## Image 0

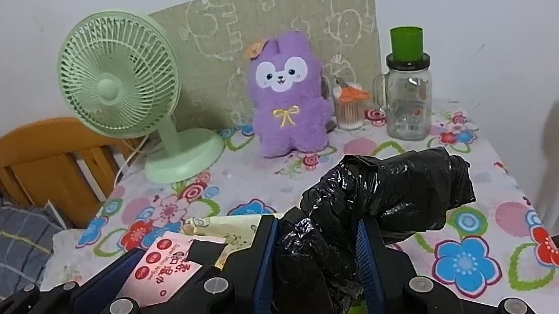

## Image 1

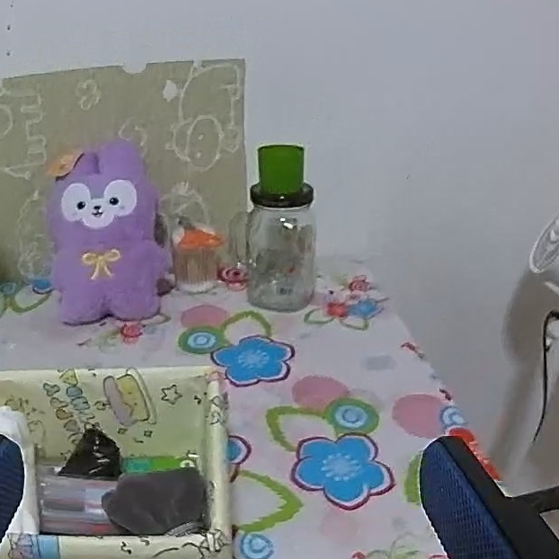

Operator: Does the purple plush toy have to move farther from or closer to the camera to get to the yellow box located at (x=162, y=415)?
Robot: Closer.
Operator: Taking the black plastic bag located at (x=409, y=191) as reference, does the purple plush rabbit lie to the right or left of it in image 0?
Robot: Left.
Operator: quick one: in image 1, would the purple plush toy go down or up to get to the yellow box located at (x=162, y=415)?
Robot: Down.
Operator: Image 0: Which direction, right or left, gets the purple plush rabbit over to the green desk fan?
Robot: Left.
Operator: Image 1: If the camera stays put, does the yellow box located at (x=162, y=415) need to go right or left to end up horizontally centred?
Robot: Right.
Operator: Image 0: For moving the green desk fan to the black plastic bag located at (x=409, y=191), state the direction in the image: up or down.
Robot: Down.
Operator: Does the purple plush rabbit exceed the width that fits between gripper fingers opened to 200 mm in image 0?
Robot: Nope.
